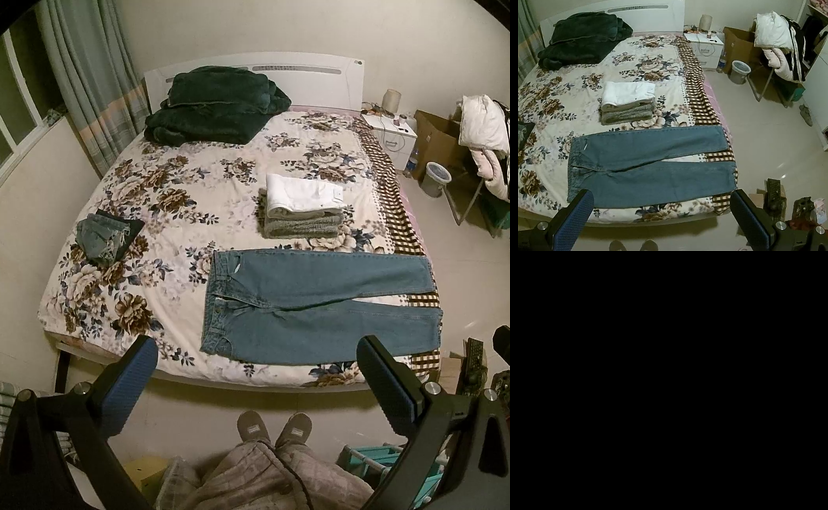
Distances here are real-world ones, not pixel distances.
Please estimate how far the point at (716, 89) lies from the point at (599, 37). Answer: 152.4 centimeters
Assess if the point at (664, 88) is at a larger distance from the camera than the point at (617, 58). Answer: no
Am I right that the point at (599, 37) is closer to the camera than the point at (556, 121), or not? Answer: no
How far is the point at (712, 147) from me, looking through this camera? Answer: 87.8 centimeters
how far away is the point at (567, 47) from the camera in this shot Answer: 117.7 centimeters
How much is the distance from the point at (567, 47) to the point at (617, 58)? Answer: 55.1 centimeters
